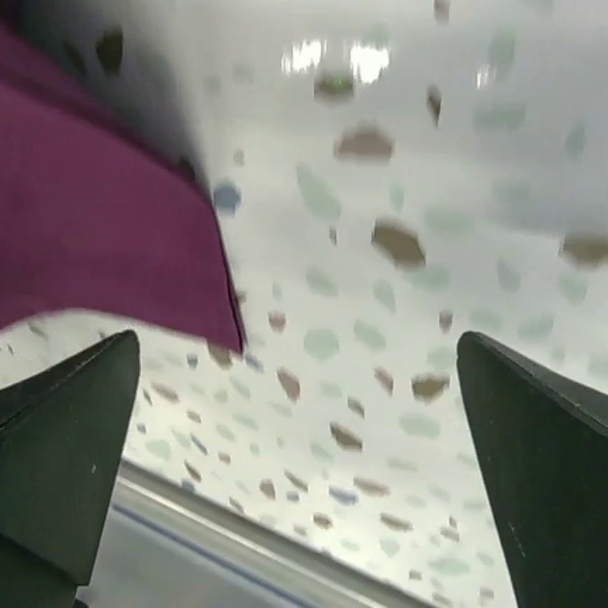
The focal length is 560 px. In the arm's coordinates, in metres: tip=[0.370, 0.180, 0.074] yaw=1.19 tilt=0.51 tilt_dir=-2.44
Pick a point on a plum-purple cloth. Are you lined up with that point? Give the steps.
Plum-purple cloth: at (2, 203)
Spot straight below the gripper: (379, 231)
Gap right in the image ≈ -0.157 m
Gap up in the image ≈ -0.010 m, ignoring height (the point only appears above the landing spot because of the viewpoint)
Image right, in the arm's axes = (cos(yaw), sin(yaw)) = (cos(1.19), sin(1.19)) = (0.372, 0.928)
Image up, in the arm's axes = (-sin(yaw), cos(yaw)) = (-0.928, 0.372)
Move = gap right · image right + gap up · image up = -0.157 · (0.372, 0.928) + (-0.010) · (-0.928, 0.372) = (-0.049, -0.149) m
Target = tip + move = (0.370, 0.180) + (-0.049, -0.149) = (0.321, 0.031) m
Distance to move = √((-0.049)² + (-0.149)²) = 0.157 m
Lined up (within 0.02 m)? 0.157 ≥ 0.02, so no
